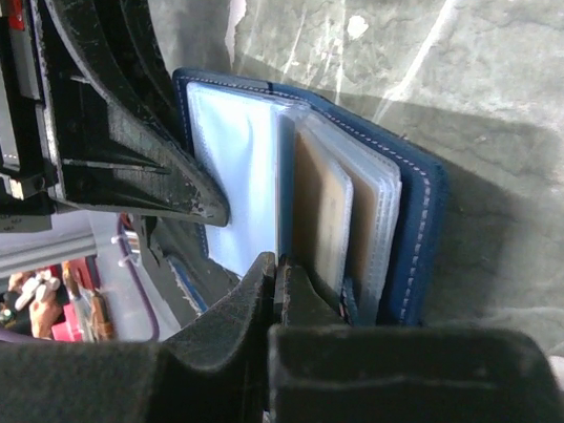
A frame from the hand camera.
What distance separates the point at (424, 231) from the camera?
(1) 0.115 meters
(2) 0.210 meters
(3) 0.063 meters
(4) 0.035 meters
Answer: 1
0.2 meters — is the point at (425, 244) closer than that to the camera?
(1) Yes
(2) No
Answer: 1
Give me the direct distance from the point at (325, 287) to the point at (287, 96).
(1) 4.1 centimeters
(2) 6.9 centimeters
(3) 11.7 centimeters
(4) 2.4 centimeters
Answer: 2
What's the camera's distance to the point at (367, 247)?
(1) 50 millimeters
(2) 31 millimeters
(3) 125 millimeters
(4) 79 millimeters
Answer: 3
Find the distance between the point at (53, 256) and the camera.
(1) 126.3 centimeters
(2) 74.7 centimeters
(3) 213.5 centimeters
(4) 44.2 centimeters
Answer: 2
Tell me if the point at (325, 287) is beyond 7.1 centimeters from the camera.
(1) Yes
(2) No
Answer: 1
